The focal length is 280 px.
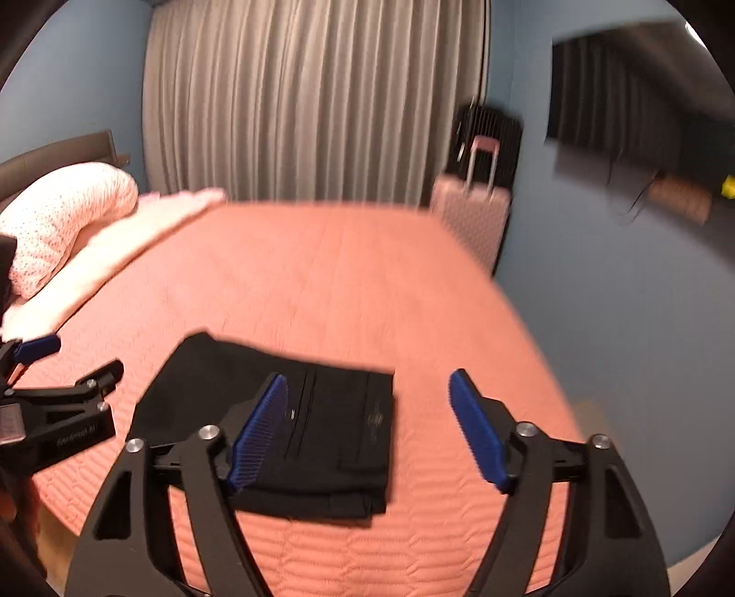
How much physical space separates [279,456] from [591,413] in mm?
909

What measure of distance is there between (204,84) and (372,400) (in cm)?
225.0

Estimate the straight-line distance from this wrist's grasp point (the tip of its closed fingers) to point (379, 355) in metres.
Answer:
0.335

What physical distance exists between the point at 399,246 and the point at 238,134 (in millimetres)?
1480

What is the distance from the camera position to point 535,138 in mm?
1134

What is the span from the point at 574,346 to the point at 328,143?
175.6 cm

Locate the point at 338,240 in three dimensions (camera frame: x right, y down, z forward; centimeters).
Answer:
(-9.1, -19.8, 92.2)

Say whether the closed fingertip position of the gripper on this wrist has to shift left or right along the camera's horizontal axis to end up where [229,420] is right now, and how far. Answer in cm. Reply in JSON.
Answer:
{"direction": "left", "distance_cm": 4.4}

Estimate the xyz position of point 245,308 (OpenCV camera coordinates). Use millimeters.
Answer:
(-246, 18, 540)

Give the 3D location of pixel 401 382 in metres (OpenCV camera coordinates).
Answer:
(0.053, 0.122, 0.403)

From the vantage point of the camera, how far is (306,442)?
0.842 feet

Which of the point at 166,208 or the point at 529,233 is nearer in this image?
the point at 166,208

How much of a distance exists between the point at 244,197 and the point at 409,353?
1789mm

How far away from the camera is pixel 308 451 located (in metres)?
0.249

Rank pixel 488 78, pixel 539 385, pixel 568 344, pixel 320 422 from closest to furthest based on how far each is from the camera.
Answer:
pixel 320 422
pixel 539 385
pixel 568 344
pixel 488 78

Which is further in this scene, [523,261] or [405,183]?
[405,183]

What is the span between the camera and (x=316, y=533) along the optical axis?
0.200m

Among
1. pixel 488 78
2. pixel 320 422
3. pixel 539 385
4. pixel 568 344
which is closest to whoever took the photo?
pixel 320 422

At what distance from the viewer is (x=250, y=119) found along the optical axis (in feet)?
4.863

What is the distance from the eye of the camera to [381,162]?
5.478ft

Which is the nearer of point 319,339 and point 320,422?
point 320,422

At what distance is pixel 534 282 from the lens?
1252 mm

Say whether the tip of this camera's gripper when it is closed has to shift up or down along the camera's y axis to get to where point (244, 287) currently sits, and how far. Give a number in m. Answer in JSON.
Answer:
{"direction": "up", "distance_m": 0.066}

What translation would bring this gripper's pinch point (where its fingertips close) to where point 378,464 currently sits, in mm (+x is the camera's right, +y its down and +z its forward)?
(11, 120, 107)

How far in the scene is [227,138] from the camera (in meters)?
1.536

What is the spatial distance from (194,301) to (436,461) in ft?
1.840

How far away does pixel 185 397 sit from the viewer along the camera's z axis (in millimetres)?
280
